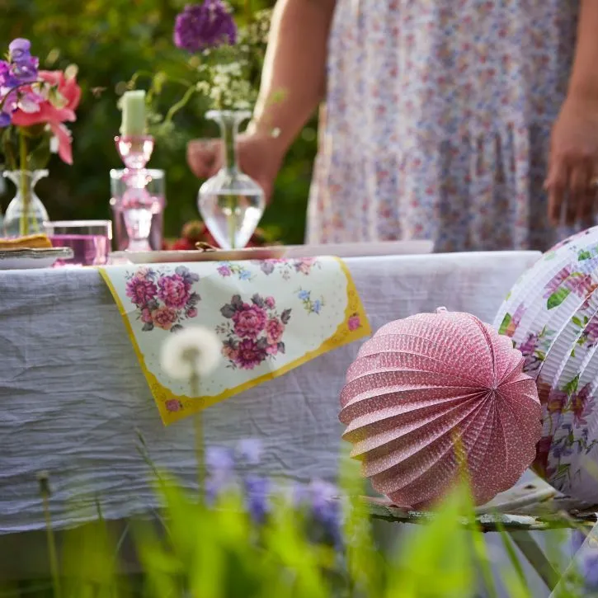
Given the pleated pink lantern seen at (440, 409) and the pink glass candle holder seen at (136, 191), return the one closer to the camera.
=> pleated pink lantern
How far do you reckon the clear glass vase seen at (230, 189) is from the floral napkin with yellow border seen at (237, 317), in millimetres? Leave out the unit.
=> 307
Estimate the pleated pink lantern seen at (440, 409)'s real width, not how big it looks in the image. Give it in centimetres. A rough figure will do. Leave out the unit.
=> 22
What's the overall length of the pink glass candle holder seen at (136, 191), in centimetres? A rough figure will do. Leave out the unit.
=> 15
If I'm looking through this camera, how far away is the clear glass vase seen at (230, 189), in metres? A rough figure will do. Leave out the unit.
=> 2.19
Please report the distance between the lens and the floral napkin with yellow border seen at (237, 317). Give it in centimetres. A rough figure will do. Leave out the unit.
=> 193
